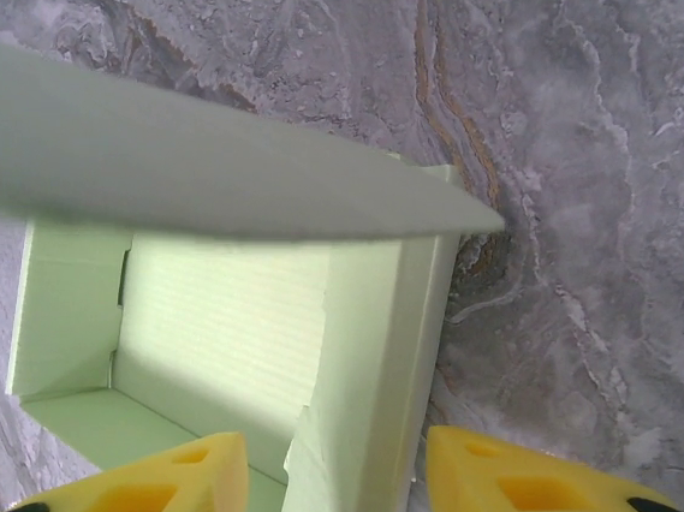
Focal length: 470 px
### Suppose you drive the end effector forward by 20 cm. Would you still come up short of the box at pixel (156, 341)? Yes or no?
no

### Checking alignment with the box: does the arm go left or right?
Left, judging by the image.

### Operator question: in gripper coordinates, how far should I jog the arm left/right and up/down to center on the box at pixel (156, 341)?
It's 7.2 cm to the left and 3.6 cm down in the gripper's frame.

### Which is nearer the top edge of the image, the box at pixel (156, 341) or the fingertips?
The box at pixel (156, 341) is closer to the top edge than the fingertips.

